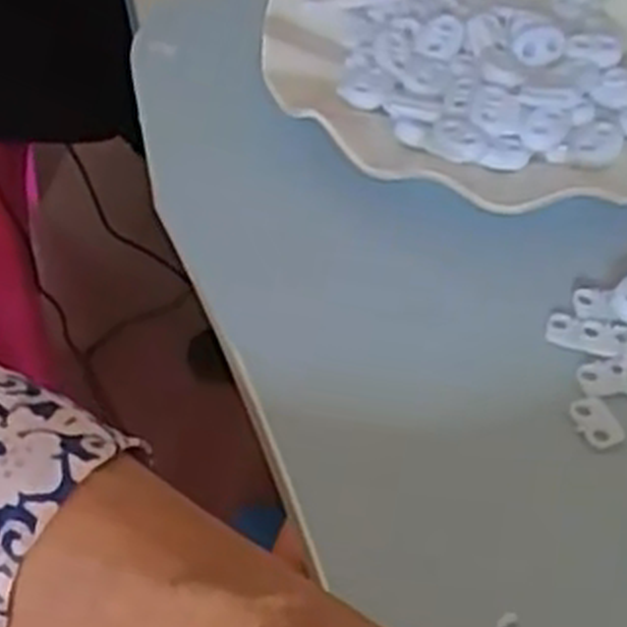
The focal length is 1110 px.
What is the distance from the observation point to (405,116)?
15.91 inches

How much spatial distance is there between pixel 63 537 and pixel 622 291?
0.20m

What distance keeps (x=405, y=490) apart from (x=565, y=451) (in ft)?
0.17

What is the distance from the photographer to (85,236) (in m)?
1.37

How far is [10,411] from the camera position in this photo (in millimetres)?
288

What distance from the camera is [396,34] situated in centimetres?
43.6

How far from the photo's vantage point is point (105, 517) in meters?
0.27

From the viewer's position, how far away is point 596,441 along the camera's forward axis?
32.9cm

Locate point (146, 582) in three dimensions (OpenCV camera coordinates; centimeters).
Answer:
(-3.9, 6.3, 25.7)

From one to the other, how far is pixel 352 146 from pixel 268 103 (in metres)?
0.04

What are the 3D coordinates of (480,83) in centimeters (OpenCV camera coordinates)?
(6.2, -8.5, 41.1)

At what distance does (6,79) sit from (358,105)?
0.61m

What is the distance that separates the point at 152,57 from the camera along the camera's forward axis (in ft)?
1.52

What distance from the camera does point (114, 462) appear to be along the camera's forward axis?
0.934 feet

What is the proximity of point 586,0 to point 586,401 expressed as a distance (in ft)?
0.68

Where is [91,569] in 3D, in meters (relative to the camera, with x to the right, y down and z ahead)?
(-0.052, 0.060, 0.262)

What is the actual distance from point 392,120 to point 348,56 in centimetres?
4.2

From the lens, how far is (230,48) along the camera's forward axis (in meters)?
0.44
